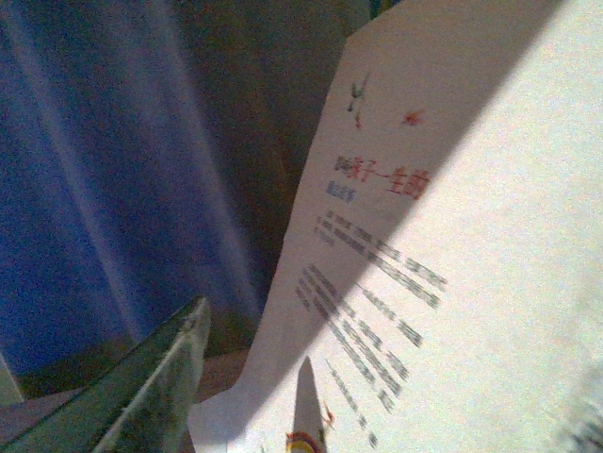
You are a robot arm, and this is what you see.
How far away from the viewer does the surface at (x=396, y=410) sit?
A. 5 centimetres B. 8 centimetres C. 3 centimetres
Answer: B
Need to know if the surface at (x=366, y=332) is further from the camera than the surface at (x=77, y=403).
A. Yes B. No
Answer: A
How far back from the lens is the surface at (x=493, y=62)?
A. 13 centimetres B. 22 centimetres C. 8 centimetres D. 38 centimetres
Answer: C
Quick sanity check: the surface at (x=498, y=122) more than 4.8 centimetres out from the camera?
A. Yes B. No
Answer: A
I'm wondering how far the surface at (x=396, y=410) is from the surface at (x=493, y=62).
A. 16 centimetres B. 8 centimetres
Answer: B
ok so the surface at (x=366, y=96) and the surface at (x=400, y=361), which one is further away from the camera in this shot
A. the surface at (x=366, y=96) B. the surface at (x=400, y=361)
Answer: A
